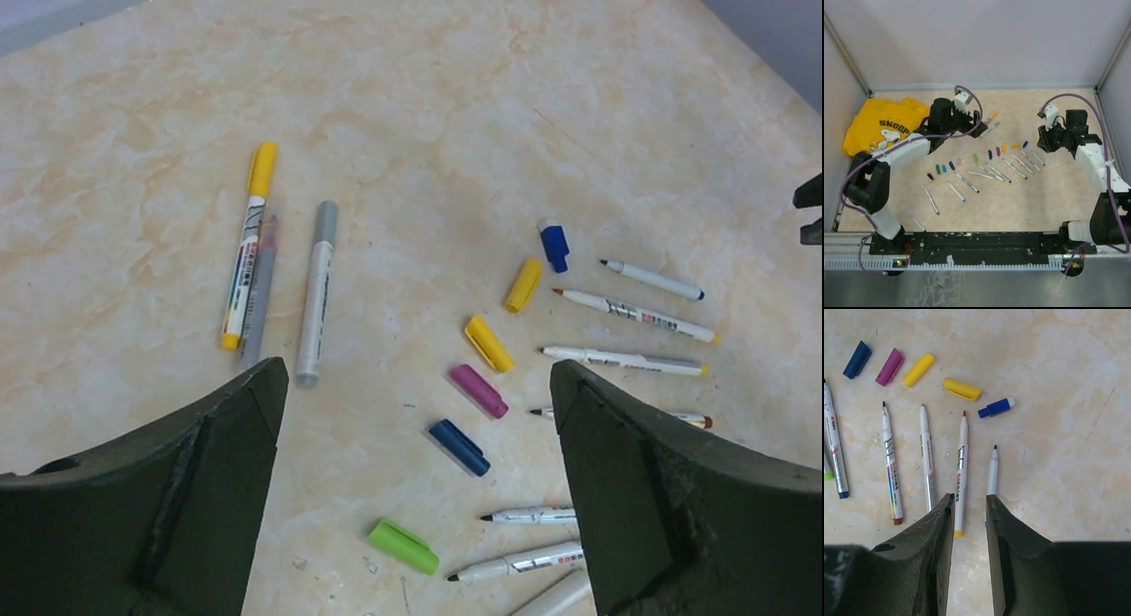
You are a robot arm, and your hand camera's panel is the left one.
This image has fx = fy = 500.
1. Which is more close to camera, the point at (609, 51) or the capped pen at (245, 251)?
The capped pen at (245, 251).
2. What depth would a depth sensor at the camera report for the point at (675, 282)? No need to be exact.
Approx. 15 inches.
3. which is nearer, the point at (699, 246) or the point at (63, 104)
The point at (63, 104).
4. Tell me the distance from the viewpoint to the point at (362, 182). No need to be exact.
Approx. 14 inches.
5. Please report the distance between the lens and the point at (706, 239). No need to be exact.
Approx. 16 inches.
6. Let me know the depth of the point at (396, 108). No need to be exact.
Approx. 15 inches.
